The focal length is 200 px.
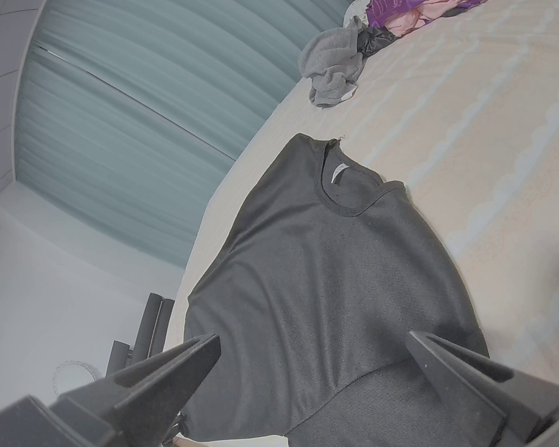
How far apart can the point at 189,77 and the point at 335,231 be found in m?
1.678

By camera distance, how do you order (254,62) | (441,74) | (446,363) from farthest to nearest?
(254,62) > (441,74) > (446,363)

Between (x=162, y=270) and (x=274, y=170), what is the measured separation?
101.00 inches

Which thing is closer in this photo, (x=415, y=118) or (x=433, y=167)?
(x=433, y=167)

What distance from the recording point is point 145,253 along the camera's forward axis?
2.369m

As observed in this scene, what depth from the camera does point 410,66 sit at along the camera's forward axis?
24.1 centimetres

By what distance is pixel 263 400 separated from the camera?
0.175 meters

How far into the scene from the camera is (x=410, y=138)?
7.35 inches

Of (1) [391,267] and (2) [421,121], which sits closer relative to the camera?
(1) [391,267]

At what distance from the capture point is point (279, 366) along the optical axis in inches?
7.24

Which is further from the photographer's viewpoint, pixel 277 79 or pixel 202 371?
pixel 277 79

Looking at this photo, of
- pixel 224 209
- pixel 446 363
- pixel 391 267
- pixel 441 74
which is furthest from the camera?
pixel 224 209

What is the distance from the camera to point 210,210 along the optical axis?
1242mm

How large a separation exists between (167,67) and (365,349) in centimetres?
186.7

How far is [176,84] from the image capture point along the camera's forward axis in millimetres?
1301

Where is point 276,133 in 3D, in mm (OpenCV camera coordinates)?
(-17, -339, 746)

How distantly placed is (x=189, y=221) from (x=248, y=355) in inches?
83.11

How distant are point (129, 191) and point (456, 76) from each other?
239.7cm

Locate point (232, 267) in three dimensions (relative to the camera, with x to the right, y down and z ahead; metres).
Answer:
(-0.099, 0.091, 0.422)

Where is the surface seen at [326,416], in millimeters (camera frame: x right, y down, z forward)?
(31, 147, 115)

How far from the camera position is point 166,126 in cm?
149.4

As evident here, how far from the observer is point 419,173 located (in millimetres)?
159

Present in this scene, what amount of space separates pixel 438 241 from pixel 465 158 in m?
0.079
